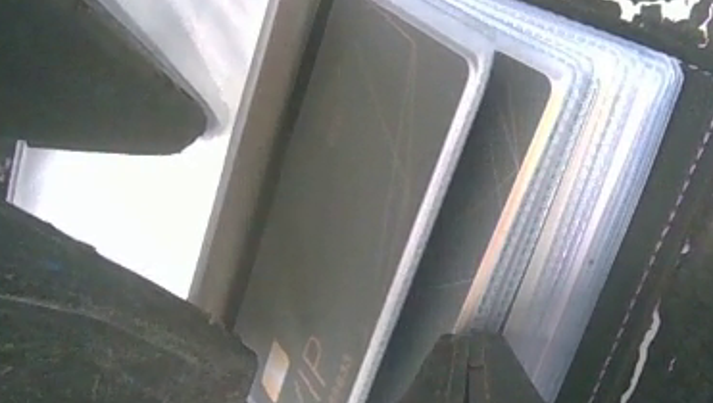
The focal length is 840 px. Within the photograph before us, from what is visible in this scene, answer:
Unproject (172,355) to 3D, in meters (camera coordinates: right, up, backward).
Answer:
(-0.027, -0.023, -0.127)

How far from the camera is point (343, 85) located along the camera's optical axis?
162mm

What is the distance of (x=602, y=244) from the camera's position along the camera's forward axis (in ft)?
0.474

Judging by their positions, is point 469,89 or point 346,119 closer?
point 469,89

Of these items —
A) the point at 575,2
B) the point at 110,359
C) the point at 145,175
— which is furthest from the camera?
the point at 145,175

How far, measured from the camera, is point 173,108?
0.593 ft

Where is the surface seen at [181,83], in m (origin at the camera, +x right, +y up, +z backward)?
(-0.036, 0.025, -0.183)

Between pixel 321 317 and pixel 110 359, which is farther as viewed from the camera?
pixel 321 317

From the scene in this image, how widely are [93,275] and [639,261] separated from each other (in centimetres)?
9.3

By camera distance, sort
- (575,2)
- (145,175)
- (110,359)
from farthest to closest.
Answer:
1. (145,175)
2. (575,2)
3. (110,359)

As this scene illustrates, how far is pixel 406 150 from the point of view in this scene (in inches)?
5.72

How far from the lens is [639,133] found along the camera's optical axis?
13.6 cm

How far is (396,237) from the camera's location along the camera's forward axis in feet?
0.480

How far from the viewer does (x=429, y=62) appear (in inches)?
5.59

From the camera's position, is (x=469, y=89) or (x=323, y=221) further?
(x=323, y=221)

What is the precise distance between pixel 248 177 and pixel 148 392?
0.060 meters

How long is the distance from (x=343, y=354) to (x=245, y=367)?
2.3 cm

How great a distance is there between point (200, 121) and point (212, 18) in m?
0.022

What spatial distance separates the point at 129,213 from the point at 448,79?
0.094 meters

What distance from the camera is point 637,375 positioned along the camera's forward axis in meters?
0.154

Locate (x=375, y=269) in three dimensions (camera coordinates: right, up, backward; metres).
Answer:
(0.004, -0.012, -0.151)

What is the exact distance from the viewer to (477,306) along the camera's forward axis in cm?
14.3

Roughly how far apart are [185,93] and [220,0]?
2.0 centimetres
